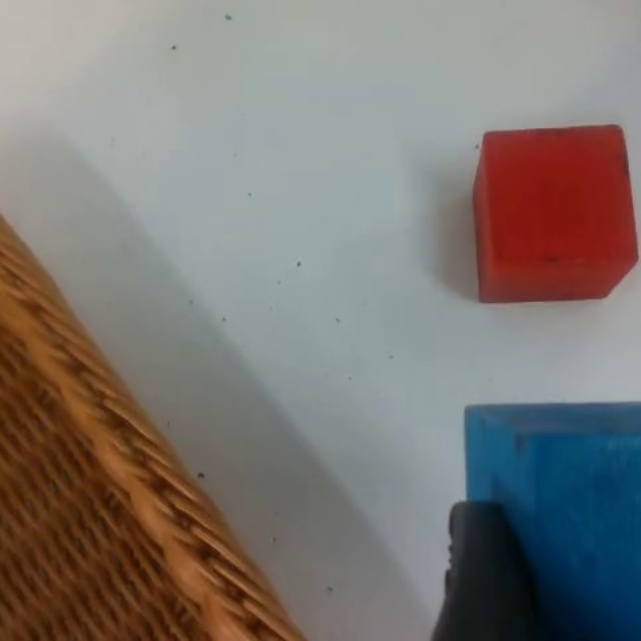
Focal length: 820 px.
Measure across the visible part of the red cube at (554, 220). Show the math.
True size ≈ 6.6 cm
Endpoints: (550, 128), (559, 300)
Size in pixels = √((559 - 550)² + (300 - 128)²) = 172 px
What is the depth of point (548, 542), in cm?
9.5
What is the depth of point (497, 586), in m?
0.090
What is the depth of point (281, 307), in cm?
32.6
